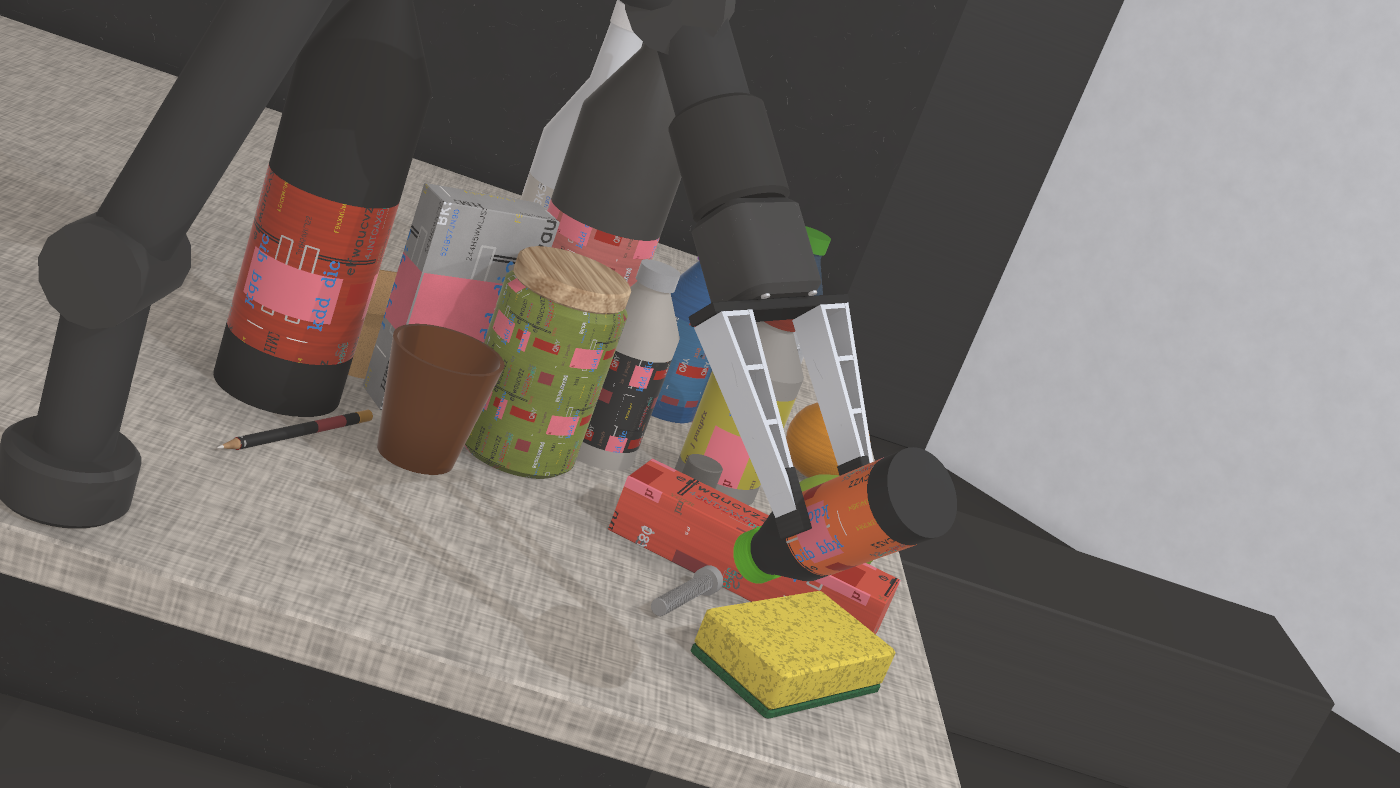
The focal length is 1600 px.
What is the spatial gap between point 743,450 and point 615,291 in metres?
0.169

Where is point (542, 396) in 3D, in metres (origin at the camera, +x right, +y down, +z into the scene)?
(-0.108, 0.002, 1.092)

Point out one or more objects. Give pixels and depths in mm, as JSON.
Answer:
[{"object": "jar", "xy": [548, 360], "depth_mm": 1082}, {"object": "cup", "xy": [434, 396], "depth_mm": 1040}]

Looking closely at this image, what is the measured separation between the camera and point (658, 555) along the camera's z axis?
1084 mm

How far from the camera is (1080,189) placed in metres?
3.746

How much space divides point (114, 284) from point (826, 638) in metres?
0.463

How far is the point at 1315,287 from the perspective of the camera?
11.244ft

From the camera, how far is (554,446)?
3.651 ft

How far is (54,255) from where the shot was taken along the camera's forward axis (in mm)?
811

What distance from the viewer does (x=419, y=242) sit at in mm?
1109

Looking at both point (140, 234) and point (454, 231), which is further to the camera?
point (454, 231)

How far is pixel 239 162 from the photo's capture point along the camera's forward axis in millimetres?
1538

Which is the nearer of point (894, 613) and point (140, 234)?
point (140, 234)

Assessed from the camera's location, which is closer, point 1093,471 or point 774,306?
point 774,306

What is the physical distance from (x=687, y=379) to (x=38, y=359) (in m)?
0.498

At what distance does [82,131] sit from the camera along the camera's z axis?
57.51 inches

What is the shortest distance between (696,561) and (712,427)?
0.141 m

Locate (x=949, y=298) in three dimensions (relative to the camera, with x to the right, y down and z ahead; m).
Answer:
(0.610, -0.234, 3.905)
